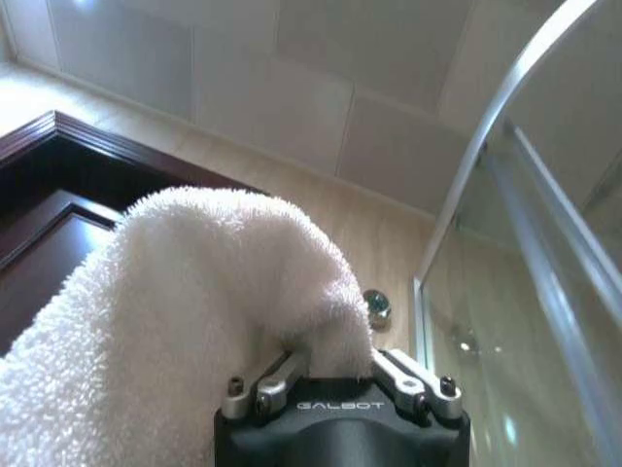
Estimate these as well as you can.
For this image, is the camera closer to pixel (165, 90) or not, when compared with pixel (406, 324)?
No.
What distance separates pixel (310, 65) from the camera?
Approximately 919mm.
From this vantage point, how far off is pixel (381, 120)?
Approximately 936mm.
